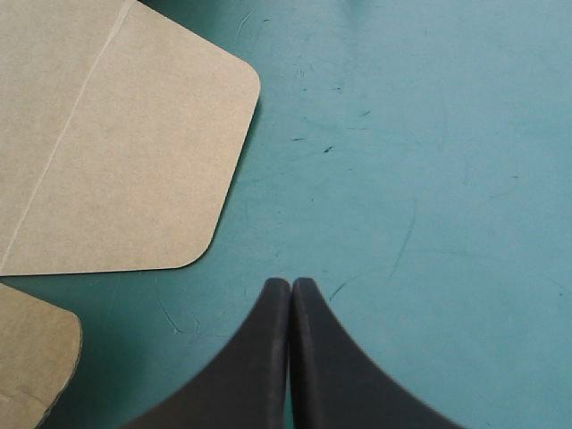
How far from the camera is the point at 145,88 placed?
0.263 metres

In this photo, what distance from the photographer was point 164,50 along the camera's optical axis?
0.273 m

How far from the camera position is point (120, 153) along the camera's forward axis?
248mm

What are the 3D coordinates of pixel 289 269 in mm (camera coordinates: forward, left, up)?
(223, -2, -38)

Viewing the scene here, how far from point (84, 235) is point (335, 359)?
0.188m

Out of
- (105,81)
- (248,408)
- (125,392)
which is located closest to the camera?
(248,408)

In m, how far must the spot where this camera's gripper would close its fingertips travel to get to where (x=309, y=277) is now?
0.100

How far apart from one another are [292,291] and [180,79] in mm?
194

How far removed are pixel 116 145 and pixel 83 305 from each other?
88 mm

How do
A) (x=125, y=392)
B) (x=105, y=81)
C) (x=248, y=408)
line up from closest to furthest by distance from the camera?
(x=248, y=408) → (x=125, y=392) → (x=105, y=81)

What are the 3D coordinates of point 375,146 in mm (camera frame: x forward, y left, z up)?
(247, -51, 27)

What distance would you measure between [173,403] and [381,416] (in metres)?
0.030

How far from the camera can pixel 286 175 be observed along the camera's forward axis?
0.792 ft

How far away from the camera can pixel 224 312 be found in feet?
0.707

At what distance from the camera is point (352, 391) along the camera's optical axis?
0.069 metres

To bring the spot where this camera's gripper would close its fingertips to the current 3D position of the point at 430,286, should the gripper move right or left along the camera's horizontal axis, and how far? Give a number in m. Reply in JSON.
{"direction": "right", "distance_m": 0.070}

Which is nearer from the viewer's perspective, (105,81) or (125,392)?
(125,392)

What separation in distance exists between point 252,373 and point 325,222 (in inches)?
6.29

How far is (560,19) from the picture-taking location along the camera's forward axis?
278 mm

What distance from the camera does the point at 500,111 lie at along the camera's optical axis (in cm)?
25.4

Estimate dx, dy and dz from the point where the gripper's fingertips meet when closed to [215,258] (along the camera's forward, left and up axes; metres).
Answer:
(0.103, 0.037, -0.001)

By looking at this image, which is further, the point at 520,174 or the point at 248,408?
the point at 520,174

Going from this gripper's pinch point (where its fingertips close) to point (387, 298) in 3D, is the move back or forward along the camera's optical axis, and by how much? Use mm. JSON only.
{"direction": "forward", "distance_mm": 94}

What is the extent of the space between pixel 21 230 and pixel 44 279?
0.096 feet

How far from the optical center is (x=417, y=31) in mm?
276

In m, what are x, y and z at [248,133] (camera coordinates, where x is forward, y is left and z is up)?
(0.253, 0.021, 0.034)

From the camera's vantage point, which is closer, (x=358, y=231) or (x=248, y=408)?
(x=248, y=408)
